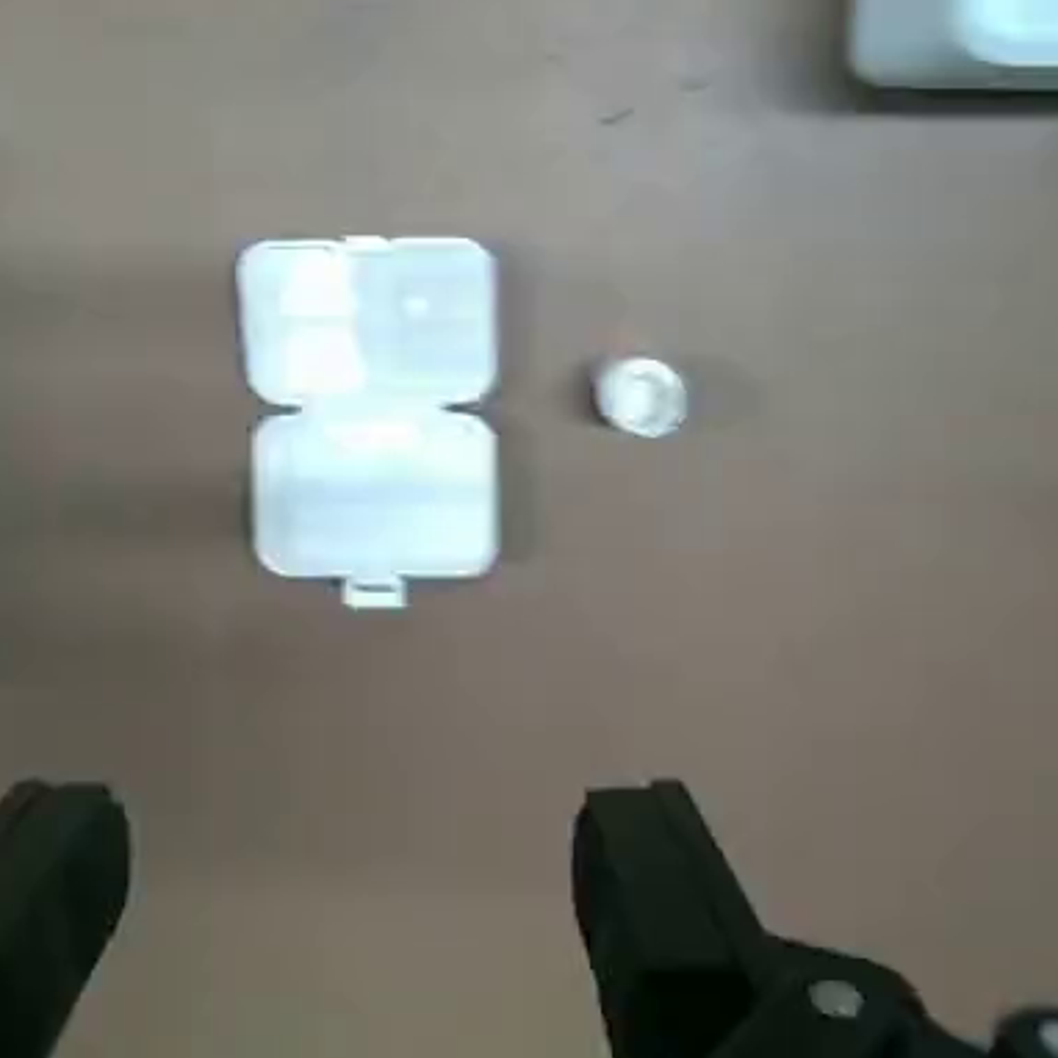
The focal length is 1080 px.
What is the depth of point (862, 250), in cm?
47.7
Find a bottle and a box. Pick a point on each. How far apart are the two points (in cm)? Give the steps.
Bottle: at (638, 394), depth ≈ 46.8 cm
Box: at (369, 414), depth ≈ 49.0 cm
Offset in the image plane ≈ 11.8 cm
Depth offset = 49.0 − 46.8 = 2.2 cm
Total distance = √(offset in the image plane² + depth offset²) = √(11.8² + 2.2²) = 12.0 cm
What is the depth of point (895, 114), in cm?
46.2
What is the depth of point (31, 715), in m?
0.551
